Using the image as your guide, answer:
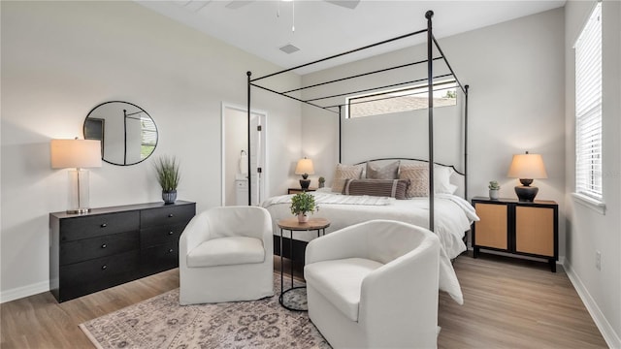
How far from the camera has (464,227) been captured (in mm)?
2926

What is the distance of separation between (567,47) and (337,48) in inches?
112

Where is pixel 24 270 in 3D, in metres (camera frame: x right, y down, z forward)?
(-2.61, 0.88, 2.59)

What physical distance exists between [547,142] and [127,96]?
5033mm

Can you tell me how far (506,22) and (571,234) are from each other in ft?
8.83

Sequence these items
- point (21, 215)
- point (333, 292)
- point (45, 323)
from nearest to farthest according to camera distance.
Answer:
point (333, 292), point (45, 323), point (21, 215)

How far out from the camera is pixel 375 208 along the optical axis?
104 inches

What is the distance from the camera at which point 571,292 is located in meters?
2.58

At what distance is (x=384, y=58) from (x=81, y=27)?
4.04m

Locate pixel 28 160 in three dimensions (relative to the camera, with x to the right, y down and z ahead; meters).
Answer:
(-2.59, -0.13, 2.60)

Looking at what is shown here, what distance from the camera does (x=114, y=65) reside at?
3154mm

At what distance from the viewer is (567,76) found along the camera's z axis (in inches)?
127

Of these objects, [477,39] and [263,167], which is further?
[263,167]

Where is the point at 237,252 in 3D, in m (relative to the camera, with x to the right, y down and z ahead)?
(-0.61, 0.65, 2.35)

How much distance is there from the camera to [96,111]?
3020 mm

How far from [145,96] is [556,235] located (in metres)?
4.97

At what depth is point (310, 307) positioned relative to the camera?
206 centimetres

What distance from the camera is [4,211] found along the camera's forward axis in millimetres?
2477

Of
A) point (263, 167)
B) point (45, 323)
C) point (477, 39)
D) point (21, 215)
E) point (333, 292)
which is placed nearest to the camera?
point (333, 292)

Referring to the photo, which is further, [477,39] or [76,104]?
[477,39]

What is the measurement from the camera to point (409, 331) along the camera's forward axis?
1.59m

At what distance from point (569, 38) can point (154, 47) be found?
15.6 ft

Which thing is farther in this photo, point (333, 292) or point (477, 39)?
point (477, 39)
